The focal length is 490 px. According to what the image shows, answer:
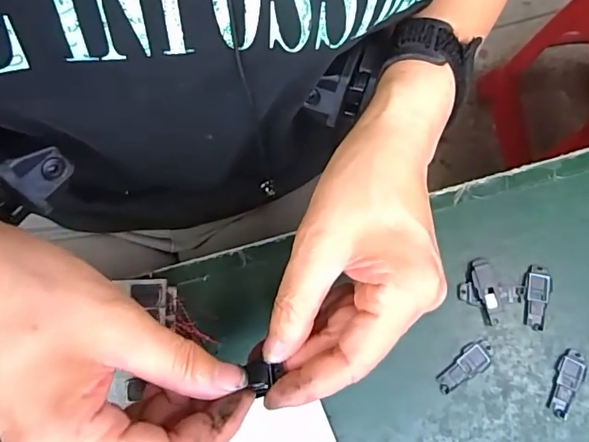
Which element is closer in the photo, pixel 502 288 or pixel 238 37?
pixel 238 37

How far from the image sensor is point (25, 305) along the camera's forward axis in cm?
18.1

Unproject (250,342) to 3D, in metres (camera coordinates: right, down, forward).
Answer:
(-0.027, 0.076, 0.307)

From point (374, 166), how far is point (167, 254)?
1.017 ft

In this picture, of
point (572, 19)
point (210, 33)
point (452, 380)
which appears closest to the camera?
point (210, 33)

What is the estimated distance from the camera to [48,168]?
0.239 metres

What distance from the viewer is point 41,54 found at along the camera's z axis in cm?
19.2

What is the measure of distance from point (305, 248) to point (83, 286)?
0.296 feet

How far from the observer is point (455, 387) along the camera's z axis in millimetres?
293

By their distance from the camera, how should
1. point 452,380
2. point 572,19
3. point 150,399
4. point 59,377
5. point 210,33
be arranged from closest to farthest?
point 59,377
point 210,33
point 150,399
point 452,380
point 572,19

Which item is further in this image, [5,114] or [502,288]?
[502,288]

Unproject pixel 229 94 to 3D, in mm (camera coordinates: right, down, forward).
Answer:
(-30, -59, 232)

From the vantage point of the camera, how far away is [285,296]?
0.220 meters

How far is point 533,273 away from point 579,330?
0.044m

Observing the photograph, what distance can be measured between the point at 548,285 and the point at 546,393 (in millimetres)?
65

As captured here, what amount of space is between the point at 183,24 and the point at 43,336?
13.0cm

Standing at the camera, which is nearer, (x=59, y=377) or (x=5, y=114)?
(x=59, y=377)

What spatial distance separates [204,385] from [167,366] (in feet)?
0.061

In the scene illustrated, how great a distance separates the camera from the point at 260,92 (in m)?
0.235

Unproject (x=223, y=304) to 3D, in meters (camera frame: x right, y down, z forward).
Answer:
(-0.044, 0.052, 0.310)

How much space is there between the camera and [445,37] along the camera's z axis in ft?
0.842

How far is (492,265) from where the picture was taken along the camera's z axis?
1.000 ft

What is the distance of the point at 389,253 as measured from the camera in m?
0.205
